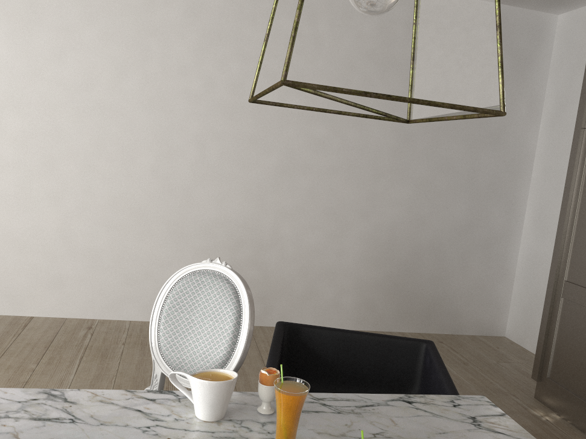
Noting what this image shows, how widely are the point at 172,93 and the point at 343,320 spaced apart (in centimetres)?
192

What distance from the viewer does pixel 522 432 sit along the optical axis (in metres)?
1.31

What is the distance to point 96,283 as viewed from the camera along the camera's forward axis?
11.1 ft

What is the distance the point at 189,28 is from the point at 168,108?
19.8 inches

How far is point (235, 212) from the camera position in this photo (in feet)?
11.5

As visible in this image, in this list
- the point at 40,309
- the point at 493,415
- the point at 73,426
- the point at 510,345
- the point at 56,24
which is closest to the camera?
the point at 73,426

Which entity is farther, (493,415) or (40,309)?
(40,309)

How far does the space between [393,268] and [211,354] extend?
2391mm

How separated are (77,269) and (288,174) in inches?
58.0

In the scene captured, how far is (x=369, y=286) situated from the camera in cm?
379

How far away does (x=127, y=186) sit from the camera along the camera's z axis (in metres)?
3.35

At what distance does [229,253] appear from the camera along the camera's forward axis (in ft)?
11.6

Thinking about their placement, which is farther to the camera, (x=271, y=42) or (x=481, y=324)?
(x=481, y=324)

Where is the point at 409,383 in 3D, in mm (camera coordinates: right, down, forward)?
(409, 575, 1884)

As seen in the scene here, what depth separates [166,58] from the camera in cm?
329

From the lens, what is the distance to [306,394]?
102 cm

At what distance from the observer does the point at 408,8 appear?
357 cm

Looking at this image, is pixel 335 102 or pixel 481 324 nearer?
pixel 335 102

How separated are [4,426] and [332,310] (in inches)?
112

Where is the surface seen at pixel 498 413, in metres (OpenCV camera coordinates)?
(0.53, 0.50, 1.39)

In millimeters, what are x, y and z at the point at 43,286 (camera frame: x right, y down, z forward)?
(-1557, 417, 3331)

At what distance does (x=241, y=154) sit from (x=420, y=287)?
1.61 m

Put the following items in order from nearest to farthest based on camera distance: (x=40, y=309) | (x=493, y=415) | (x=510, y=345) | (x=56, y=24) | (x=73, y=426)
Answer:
(x=73, y=426)
(x=493, y=415)
(x=56, y=24)
(x=40, y=309)
(x=510, y=345)
